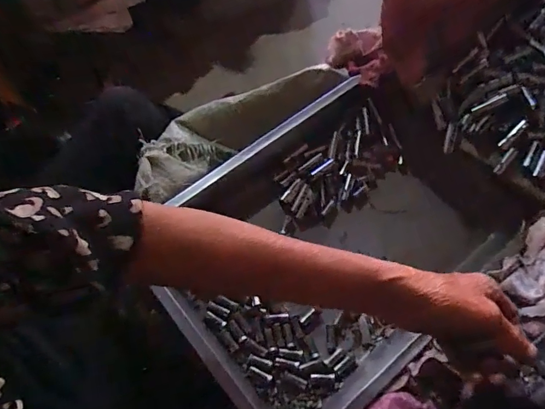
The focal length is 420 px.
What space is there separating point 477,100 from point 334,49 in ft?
0.65

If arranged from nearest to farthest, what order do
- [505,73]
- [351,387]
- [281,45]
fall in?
1. [351,387]
2. [505,73]
3. [281,45]

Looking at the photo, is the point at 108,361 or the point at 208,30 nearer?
the point at 108,361

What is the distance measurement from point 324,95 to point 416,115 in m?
0.11

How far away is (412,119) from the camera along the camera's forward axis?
0.52m

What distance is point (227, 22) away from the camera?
4.268 feet

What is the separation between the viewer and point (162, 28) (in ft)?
4.22

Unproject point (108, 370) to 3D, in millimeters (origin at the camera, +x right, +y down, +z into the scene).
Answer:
(-169, 171, 430)

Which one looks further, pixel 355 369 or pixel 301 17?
pixel 301 17

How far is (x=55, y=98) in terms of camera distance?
90.2 cm

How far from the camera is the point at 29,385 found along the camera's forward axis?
0.40 meters

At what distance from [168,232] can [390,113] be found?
34.6 centimetres

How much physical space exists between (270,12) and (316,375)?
45.05 inches

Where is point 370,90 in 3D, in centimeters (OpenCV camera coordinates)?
(12.3, -14.3, 53.1)

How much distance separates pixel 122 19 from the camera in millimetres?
1014

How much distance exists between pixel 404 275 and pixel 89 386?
0.33m

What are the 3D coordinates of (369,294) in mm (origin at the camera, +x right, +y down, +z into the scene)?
(74, 69, 319)

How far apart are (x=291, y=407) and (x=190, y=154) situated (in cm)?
32.7

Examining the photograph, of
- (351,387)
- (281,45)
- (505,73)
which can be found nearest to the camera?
(351,387)

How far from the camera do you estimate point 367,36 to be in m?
0.55

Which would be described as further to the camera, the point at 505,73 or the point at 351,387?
the point at 505,73

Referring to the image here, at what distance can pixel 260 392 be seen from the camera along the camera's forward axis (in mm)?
415

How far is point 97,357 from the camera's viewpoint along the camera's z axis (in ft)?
1.42
